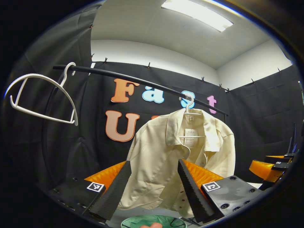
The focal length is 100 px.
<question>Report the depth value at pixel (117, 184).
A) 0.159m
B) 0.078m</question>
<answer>B</answer>
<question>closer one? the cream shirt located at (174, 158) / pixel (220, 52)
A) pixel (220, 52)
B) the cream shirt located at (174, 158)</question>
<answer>B</answer>
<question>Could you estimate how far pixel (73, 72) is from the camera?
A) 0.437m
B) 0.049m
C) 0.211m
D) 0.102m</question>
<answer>C</answer>
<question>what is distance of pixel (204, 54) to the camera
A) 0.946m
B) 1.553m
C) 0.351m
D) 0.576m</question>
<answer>B</answer>
